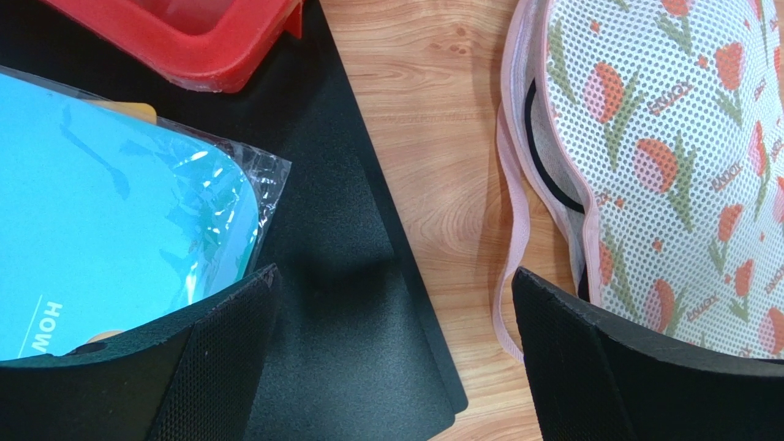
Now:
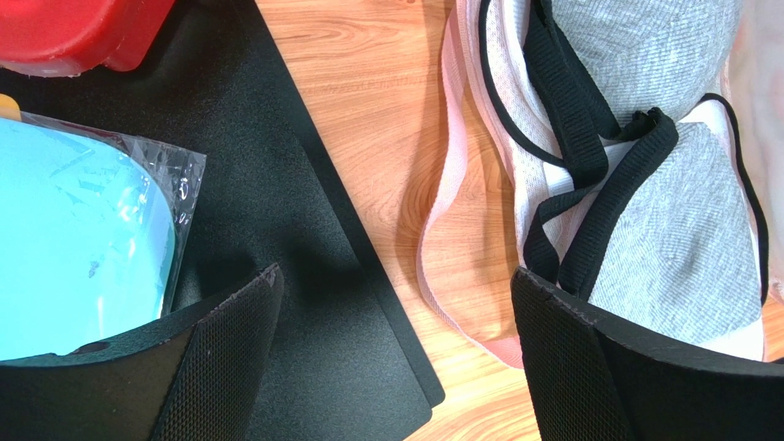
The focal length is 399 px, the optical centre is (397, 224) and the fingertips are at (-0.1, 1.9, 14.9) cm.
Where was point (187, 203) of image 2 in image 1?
[271, 199]
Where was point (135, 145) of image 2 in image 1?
[238, 149]
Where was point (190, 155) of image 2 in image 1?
[279, 161]
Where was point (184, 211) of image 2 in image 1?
[268, 206]
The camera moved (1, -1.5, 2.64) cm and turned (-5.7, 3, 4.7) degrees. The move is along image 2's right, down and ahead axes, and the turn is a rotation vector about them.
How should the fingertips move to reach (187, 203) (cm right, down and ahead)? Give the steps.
In image 1: (271, 199)
Lens distortion: small
Without the rotation = (271, 199) rotated by (5.7, -3, -4.7) degrees = (243, 170)
Shift in x = 243 - 187 = 56 px
Pixels from centre = 243 - 397 = -154 px
Depth = (focal length · move right - pixels from centre · move ahead) / shift = (399 · 1 - (-154) · 2.64) / 56 = (399 - (-406.56)) / 56 = 805.56 / 56 = 14.4 cm
Right of the camera = (x - centre x) · depth / focal length = (187 - 397) · 14.4 / 399 = -7.6 cm
Down from the camera = (y - centre y) · depth / focal length = (203 - 224) · 14.4 / 399 = -0.8 cm
From the fingertips = (right, down, depth) - fingertips = (-7.6, -0.8, 14.4) - (-0.1, 1.9, 14.9) = (-7.5, -2.7, -0.5) cm
Between the fingers? no
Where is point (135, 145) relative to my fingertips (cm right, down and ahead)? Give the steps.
In image 1: (238, 149)
Lens distortion: small
Without the rotation = (238, 149) rotated by (5.7, -3, -4.7) degrees = (202, 120)
Shift in x = 202 - 135 = 67 px
Pixels from centre = 202 - 397 = -195 px
Depth = (focal length · move right - pixels from centre · move ahead) / shift = (399 · 1 - (-195) · 2.64) / 67 = (399 - (-514.8)) / 67 = 913.8 / 67 = 13.6 cm
Right of the camera ≈ -9.1 cm
Down from the camera ≈ -2.7 cm
From the fingertips = (right, down, depth) - fingertips = (-9.1, -2.7, 13.6) - (-0.1, 1.9, 14.9) = (-9.0, -4.6, -1.3) cm
Between the fingers? no
